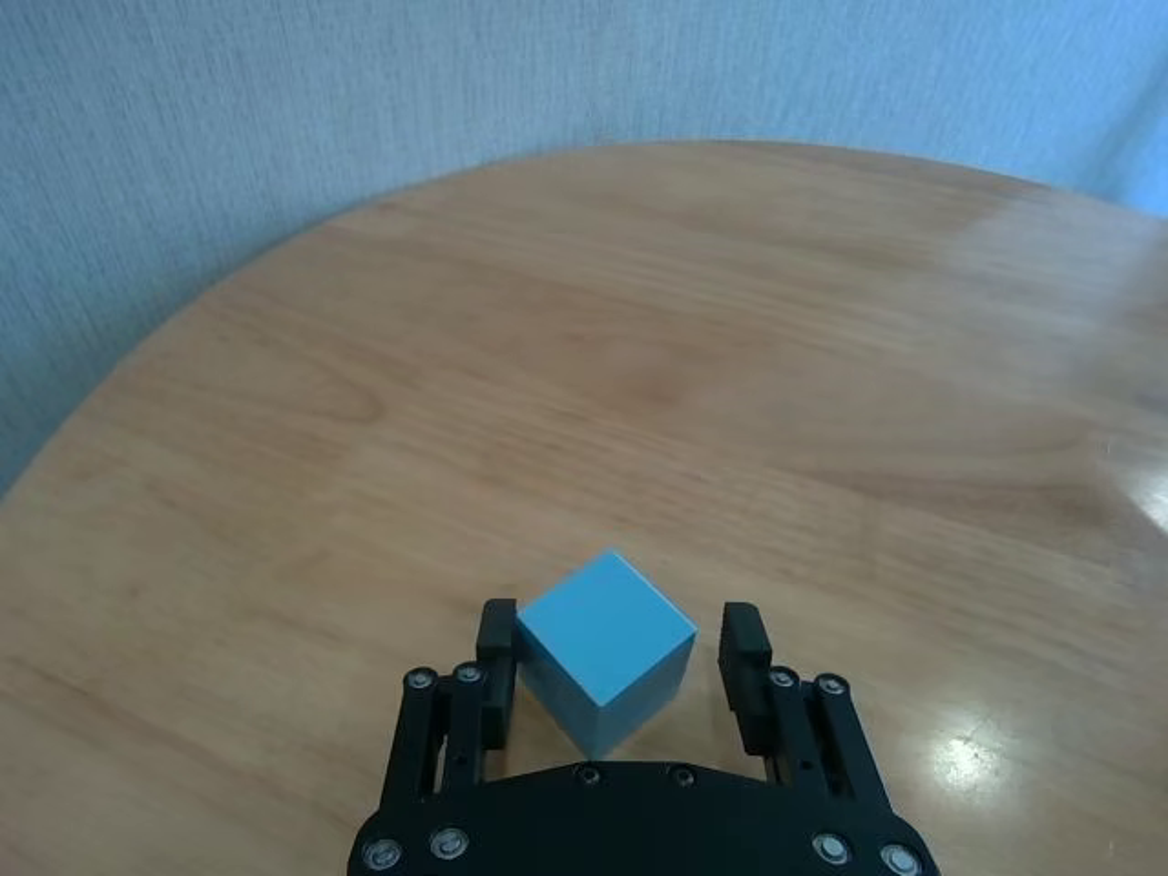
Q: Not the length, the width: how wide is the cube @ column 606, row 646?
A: 1.6 in.
